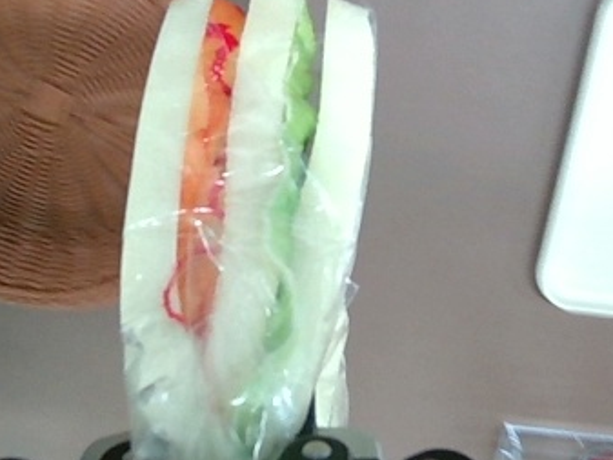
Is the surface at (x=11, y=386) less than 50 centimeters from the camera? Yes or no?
no
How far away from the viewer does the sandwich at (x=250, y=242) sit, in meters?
It's about 0.128 meters away.
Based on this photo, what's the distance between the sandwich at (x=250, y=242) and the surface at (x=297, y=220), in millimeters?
About 11 millimeters apart.
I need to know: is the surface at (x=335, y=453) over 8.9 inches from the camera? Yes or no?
no
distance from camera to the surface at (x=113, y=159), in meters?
0.537 meters or so.
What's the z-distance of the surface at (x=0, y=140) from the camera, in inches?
Around 21.1 inches.
